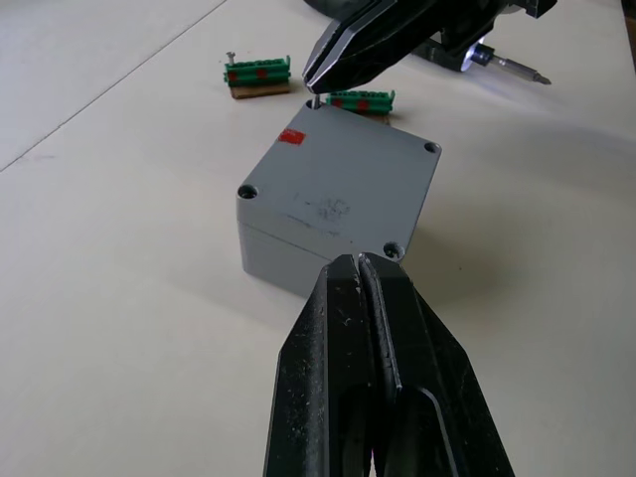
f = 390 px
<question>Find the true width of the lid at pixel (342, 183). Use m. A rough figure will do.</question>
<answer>0.07 m</answer>
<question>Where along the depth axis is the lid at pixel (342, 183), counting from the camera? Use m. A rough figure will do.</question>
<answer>0.17 m</answer>
